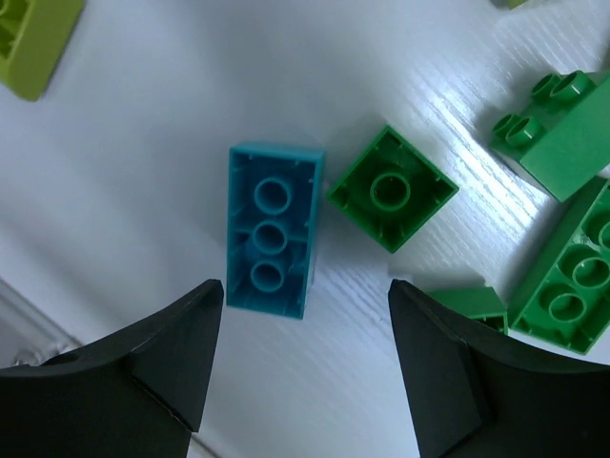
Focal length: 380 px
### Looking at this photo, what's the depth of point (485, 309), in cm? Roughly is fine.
Around 14 cm

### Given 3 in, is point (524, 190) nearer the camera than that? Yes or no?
No

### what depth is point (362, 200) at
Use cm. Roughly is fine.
Around 13 cm

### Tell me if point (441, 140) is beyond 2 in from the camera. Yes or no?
Yes

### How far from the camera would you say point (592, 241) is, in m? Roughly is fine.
Around 0.13 m

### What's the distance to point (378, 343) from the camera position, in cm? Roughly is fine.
Around 17 cm

